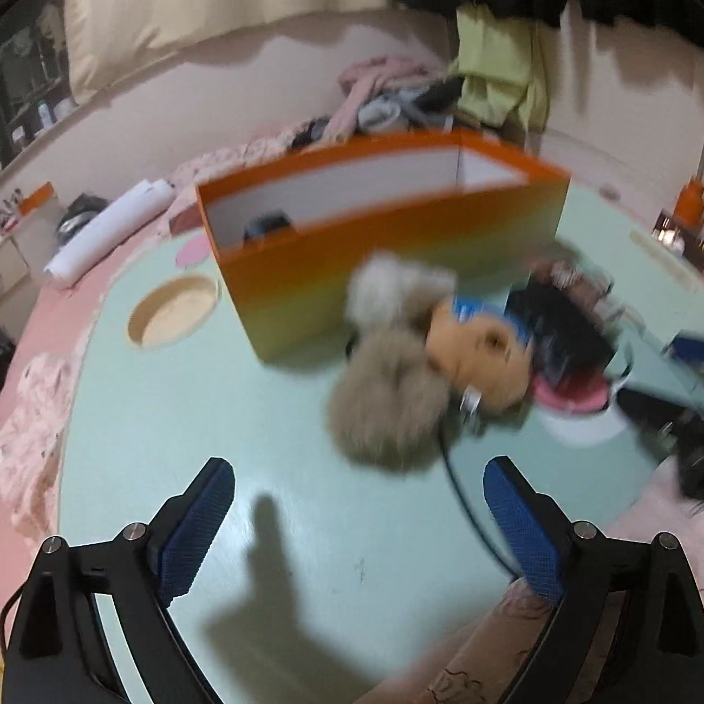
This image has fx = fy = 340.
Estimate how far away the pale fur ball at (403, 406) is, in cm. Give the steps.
True size ~ 4.0 cm
Opposite edges: (343, 373), (437, 425)
Size in the image = sqrt((437 - 343)**2 + (425 - 373)**2) = 107 px
Depth = focal length * true size / size in the image = 340 * 4.0 / 107 = 12.7 cm
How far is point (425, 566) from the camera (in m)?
0.102
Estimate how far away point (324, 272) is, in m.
0.152
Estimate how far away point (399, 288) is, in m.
0.149
